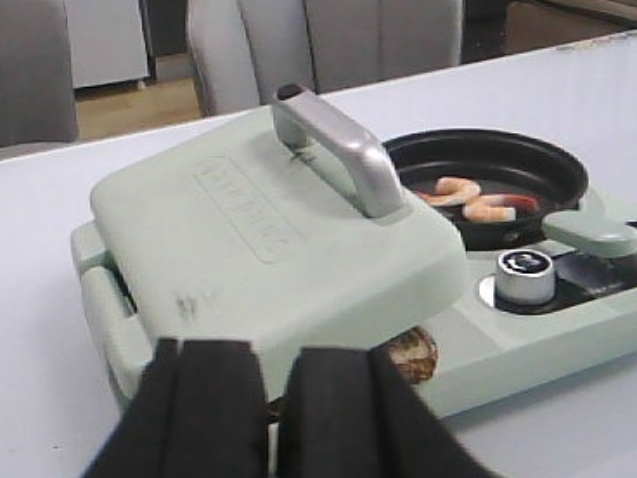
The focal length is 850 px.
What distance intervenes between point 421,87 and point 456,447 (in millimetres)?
963

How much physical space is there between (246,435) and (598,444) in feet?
1.418

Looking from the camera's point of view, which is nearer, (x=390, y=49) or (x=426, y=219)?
(x=426, y=219)

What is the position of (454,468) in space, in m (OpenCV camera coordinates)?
(0.013, 0.023, 0.086)

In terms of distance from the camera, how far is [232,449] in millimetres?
91

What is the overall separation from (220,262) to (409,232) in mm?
104

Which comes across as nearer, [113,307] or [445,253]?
[445,253]

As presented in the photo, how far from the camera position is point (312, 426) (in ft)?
0.322

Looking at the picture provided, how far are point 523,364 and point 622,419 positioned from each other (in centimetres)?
7.3

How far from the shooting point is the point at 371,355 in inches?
4.48

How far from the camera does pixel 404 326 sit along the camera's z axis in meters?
0.429

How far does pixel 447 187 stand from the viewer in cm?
62.8

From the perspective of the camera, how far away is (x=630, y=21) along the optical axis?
169.9 centimetres

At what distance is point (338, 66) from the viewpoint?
4.945 ft

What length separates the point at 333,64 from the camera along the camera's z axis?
150.7 cm

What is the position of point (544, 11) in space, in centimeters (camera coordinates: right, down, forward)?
(50.2, -50.8, 190.7)

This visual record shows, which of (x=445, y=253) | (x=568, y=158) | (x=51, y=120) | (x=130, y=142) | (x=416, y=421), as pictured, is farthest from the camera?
(x=51, y=120)

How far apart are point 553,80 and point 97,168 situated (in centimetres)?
54.1

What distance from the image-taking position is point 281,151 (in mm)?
547

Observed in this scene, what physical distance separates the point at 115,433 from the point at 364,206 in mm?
375

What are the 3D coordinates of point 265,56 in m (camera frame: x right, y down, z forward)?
(-0.091, -0.315, 1.448)

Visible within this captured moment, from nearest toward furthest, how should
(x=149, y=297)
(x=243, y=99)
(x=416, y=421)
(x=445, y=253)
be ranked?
(x=416, y=421) < (x=445, y=253) < (x=149, y=297) < (x=243, y=99)

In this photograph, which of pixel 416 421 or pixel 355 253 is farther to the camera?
pixel 355 253
